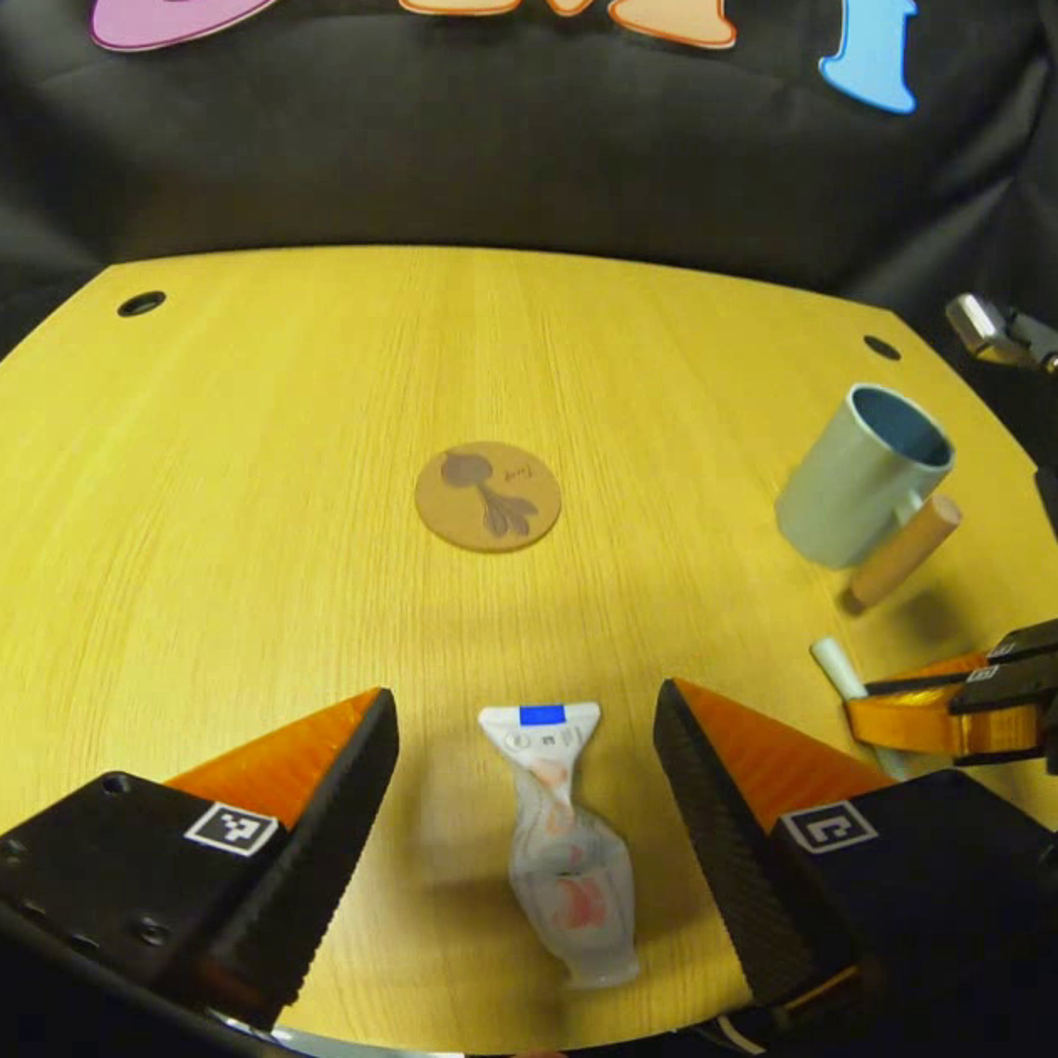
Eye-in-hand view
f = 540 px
Between the toothpaste and the coaster, the nearer to the camera turns out to be the toothpaste.
The toothpaste located at (562, 842) and the coaster located at (488, 498) sit about 0.198 metres from each other.
The coaster measures 0.080 metres across.
